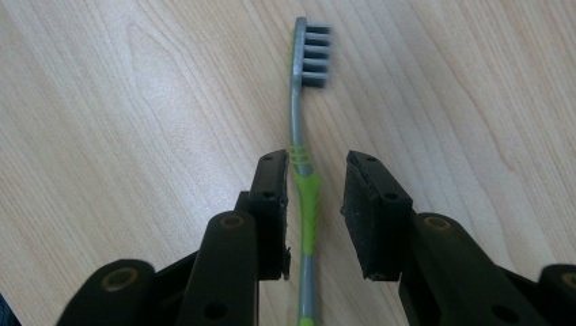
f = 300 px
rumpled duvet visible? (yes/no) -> no
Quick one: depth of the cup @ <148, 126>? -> I'd need a view that shows the cup, and this one doesn't.
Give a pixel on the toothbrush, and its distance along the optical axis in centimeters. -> <304, 177>, 14 centimeters
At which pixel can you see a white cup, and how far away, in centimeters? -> This photo doesn't show any white cup.
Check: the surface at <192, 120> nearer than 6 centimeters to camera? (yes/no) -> no
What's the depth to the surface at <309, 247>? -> 14 centimeters
